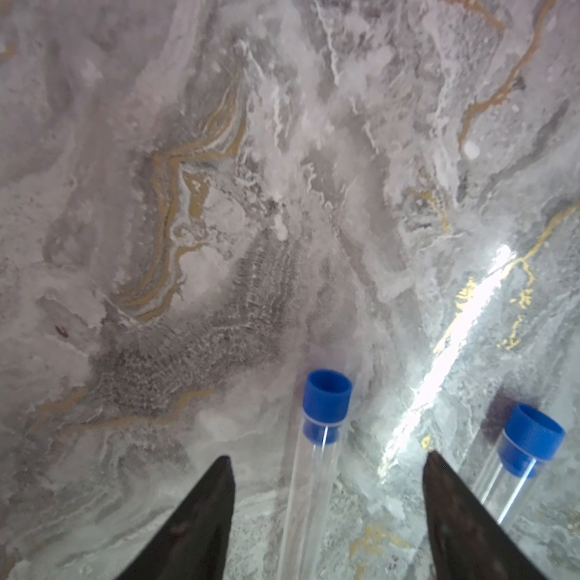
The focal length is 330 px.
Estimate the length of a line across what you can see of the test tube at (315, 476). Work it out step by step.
Real size ~ 1.6 cm
Edges: (292, 472), (333, 480)
Size in pixels = sqrt((333 - 292)**2 + (480 - 472)**2) = 42 px
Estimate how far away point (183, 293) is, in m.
0.110
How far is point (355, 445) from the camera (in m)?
0.122
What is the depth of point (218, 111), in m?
0.098
